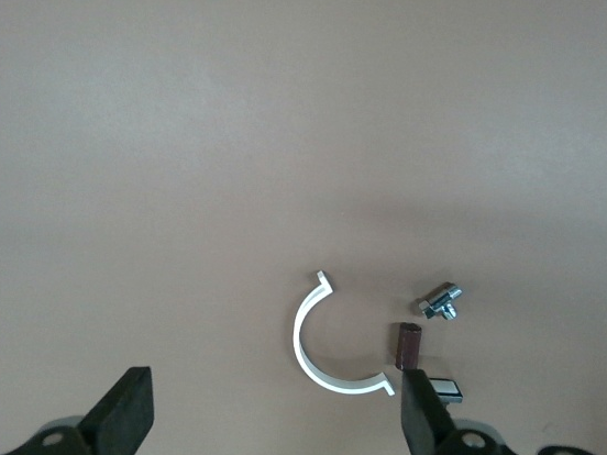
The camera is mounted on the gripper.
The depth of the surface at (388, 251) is 57.6 cm.
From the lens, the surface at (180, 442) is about 62.3 cm away.
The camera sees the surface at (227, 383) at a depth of 60.8 cm.
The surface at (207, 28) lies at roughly 52.8 cm from the camera.
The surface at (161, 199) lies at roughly 56.4 cm from the camera.
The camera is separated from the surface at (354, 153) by 55.4 cm.
